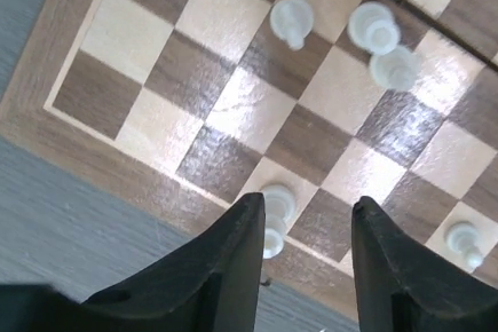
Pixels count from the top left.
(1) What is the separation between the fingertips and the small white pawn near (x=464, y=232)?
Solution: 4.6 inches
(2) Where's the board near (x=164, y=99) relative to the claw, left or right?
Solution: Left
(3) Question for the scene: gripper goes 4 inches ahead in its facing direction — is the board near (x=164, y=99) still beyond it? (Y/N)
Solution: N
